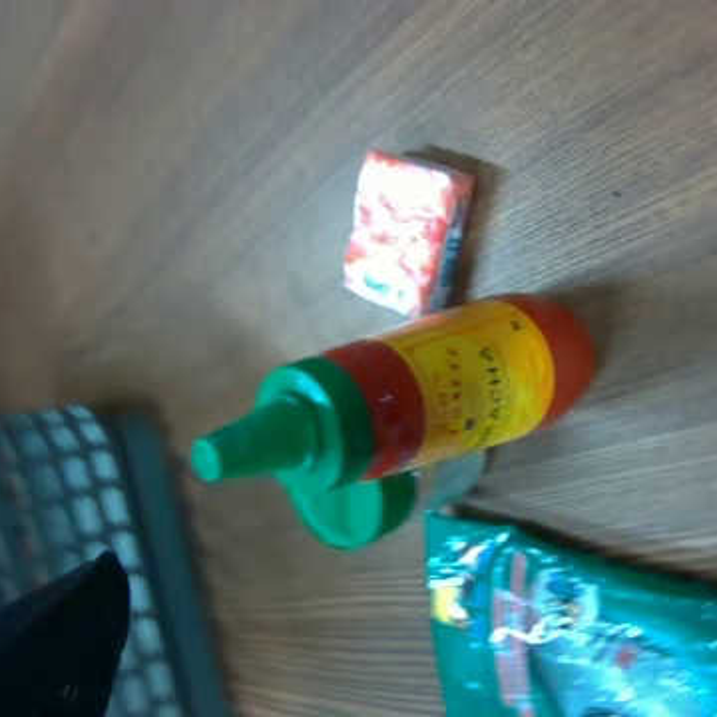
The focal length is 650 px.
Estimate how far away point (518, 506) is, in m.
0.331
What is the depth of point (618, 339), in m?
0.284
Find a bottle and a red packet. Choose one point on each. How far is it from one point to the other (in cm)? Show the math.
Bottle: pixel (439, 389), depth ≈ 20.8 cm
Red packet: pixel (413, 192), depth ≈ 31.1 cm
Difference in the image plane ≈ 9.0 cm
Depth difference = 31.1 - 20.8 = 10.3 cm
Distance = √(difference in the image plane² + depth difference²) = √(9.0² + 10.3²) = 13.7 cm
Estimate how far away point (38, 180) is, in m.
0.626
